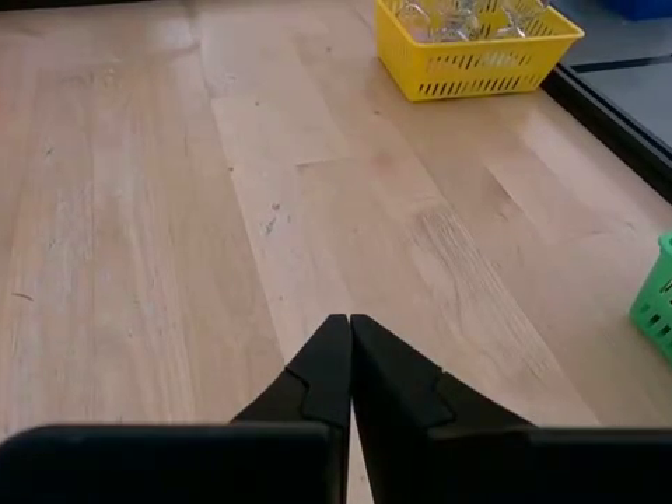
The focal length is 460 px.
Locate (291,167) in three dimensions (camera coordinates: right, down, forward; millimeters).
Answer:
(-33, -62, 332)

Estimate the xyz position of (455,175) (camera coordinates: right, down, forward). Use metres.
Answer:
(0.088, -0.056, 0.343)

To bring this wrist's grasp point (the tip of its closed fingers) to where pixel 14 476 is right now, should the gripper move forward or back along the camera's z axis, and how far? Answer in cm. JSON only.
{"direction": "back", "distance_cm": 7.5}

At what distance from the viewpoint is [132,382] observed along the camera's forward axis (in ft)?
0.718

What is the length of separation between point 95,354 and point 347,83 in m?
0.308

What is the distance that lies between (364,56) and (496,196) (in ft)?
0.683

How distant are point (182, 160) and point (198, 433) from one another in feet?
1.048

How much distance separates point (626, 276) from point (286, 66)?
0.322 m

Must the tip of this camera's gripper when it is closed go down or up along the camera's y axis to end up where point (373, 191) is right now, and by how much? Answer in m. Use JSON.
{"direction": "up", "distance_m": 0.062}

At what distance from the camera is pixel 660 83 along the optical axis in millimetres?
2181

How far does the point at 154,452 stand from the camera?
1.36 inches

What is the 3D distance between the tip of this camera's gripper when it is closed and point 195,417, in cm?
13.8

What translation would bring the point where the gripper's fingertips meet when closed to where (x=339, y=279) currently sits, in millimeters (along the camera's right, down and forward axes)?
(-1, -3, 163)

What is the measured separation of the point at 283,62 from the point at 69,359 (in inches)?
12.68

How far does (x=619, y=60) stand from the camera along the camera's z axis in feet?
7.504

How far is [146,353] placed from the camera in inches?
9.02

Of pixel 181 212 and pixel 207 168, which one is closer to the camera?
pixel 181 212

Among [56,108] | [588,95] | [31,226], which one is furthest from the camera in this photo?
[588,95]

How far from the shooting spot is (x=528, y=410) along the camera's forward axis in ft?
0.764

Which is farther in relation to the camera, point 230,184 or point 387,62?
point 387,62

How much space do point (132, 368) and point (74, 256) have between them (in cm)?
8.7

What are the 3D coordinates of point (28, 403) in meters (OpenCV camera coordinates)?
(-0.147, 0.073, 0.206)

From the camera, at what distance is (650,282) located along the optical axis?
0.250 meters

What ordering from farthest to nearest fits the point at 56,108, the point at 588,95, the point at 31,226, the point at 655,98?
the point at 655,98 → the point at 588,95 → the point at 56,108 → the point at 31,226

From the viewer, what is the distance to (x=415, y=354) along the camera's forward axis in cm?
8.4

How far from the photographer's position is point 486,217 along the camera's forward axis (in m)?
0.318
